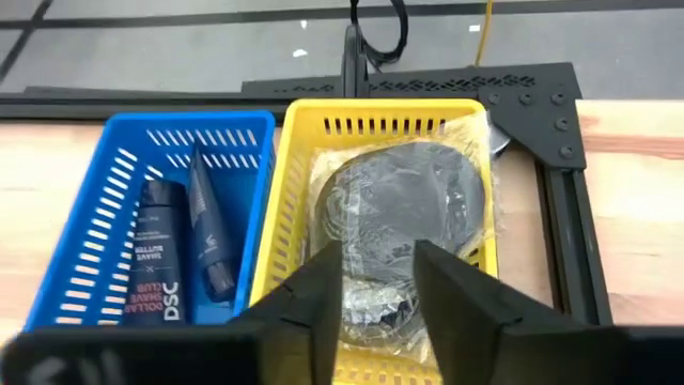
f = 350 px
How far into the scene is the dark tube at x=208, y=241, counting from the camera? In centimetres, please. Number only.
20.9
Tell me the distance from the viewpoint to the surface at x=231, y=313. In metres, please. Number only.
0.218
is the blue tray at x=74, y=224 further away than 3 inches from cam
Yes
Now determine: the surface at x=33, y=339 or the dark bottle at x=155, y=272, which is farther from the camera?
dark bottle at x=155, y=272
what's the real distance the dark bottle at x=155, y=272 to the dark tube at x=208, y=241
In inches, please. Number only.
1.8
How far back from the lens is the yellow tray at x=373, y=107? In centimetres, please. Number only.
20.5
